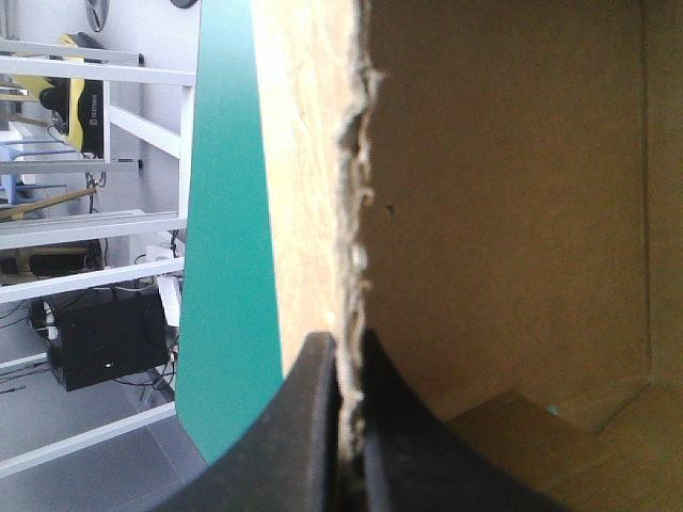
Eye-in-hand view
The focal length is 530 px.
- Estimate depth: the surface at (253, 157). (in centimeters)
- Relative to the camera, the surface at (253, 157) sits at a depth of 49.9 cm.
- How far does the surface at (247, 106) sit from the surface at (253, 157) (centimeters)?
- The actual distance between the surface at (253, 157) and the surface at (247, 106) is close to 4.8 cm.
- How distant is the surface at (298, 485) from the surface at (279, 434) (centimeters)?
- Straight-line distance, the surface at (279, 434) to the surface at (298, 485): 1.4 cm.
